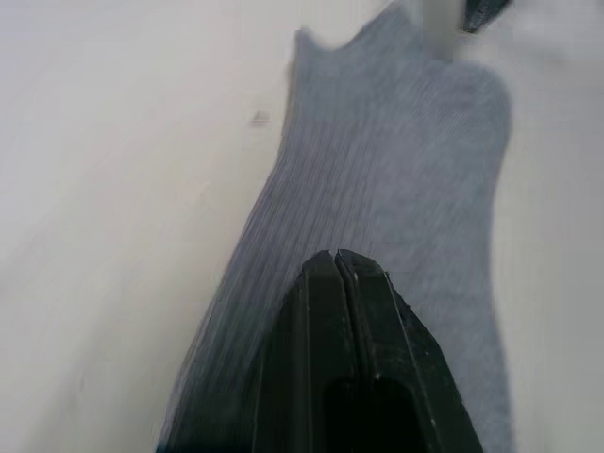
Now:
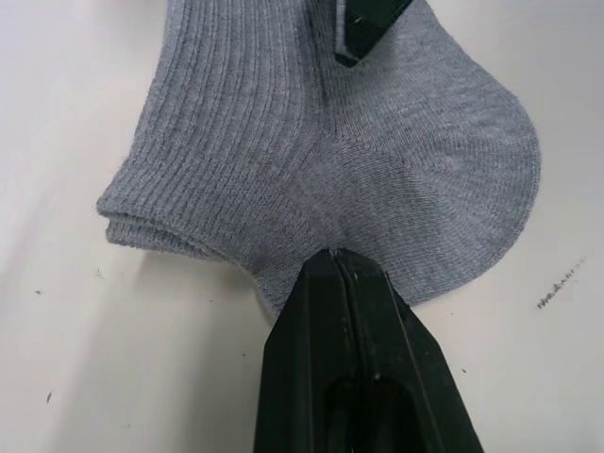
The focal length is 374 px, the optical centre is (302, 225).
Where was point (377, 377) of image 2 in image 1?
on the gripper
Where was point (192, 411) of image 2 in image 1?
out of view
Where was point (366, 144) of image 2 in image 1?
hidden
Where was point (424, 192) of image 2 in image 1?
hidden
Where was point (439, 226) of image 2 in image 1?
hidden
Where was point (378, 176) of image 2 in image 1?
hidden
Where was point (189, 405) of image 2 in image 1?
out of view
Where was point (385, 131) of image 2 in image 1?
hidden
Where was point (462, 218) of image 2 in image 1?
hidden
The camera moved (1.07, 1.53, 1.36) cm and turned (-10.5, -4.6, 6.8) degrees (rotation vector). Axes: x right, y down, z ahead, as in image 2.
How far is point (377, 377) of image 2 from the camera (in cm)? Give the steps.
In image 1: it moves with the camera, so can't triangulate
Depth by eye ≈ 5.6 cm
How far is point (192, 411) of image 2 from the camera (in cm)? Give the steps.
In image 1: out of view, so can't triangulate
Depth by eye ≈ 8.7 cm
